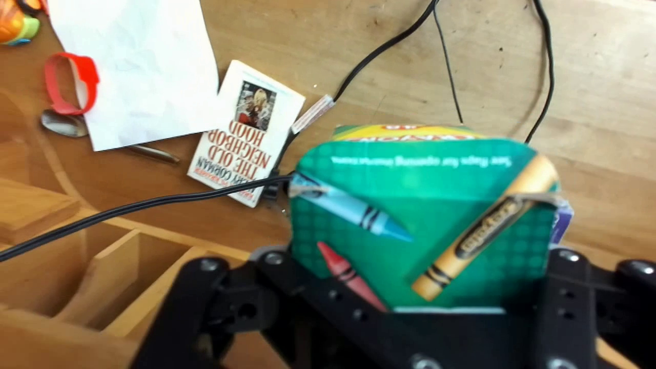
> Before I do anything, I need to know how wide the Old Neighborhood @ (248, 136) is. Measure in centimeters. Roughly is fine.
Looks like 9 cm.
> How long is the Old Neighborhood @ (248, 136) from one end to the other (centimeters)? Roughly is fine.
17 cm or so.
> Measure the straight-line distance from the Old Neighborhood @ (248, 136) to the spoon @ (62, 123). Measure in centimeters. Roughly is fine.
Roughly 28 cm in a straight line.
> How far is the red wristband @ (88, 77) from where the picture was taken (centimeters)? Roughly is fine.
Looks like 51 cm.
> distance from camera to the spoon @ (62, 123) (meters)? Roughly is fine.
It's roughly 0.55 m from the lens.
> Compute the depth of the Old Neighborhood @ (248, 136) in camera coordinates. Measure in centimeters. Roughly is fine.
Depth: 51 cm.
